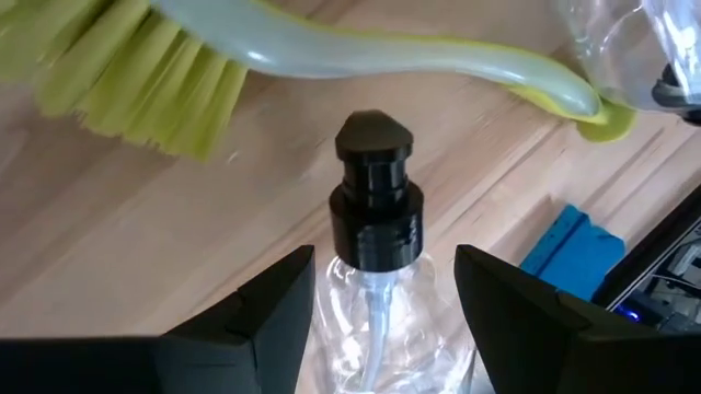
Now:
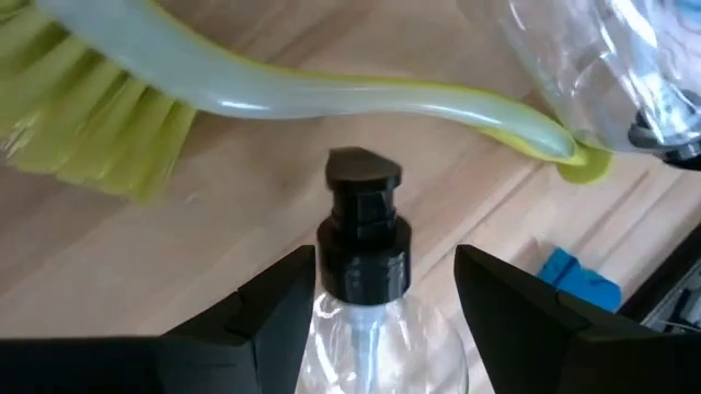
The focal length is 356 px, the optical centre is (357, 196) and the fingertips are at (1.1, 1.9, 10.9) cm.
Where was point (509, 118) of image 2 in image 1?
[535, 75]
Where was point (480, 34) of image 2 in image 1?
out of view
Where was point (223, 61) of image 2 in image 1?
[266, 18]
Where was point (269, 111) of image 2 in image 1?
[308, 70]
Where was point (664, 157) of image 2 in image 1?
[685, 115]
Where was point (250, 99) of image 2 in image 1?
[292, 57]
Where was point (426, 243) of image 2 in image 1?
[446, 202]
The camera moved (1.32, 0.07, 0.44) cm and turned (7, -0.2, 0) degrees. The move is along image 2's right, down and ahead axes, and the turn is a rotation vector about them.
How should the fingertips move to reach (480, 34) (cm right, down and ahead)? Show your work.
In image 1: out of view, so can't triangulate
Estimated depth ≈ 15.2 cm
Right of the camera = (x - centre x) × depth / focal length = (480 - 357) × 15.2 / 356 = 5.3 cm
Down from the camera = (y - centre y) × depth / focal length = (34 - 196) × 15.2 / 356 = -6.9 cm
Offset = (right, down, depth) - fingertips = (5.3, -6.9, 15.2) - (1.1, 1.9, 10.9) = (4.2, -8.8, 4.3) cm
Between the fingers? no
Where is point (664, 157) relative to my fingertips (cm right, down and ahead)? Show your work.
In image 1: (685, 115)
Lens distortion: small
Without the rotation = (685, 115) rotated by (-7, 0.2, 0) degrees = (681, 160)
Shift in x = 681 - 664 = 17 px
Pixels from centre = 681 - 357 = 324 px
Depth = (focal length × move right - pixels from centre × move ahead) / shift = (356 × 1.32 - 324 × 0.44) / 17 = (469.92 - 142.56) / 17 = 327.36 / 17 = 19.3 cm
Right of the camera ≈ 16.9 cm
Down from the camera ≈ -2.2 cm
Offset = (right, down, depth) - fingertips = (16.9, -2.2, 19.3) - (1.1, 1.9, 10.9) = (15.8, -4.1, 8.4) cm
Between the fingers? no
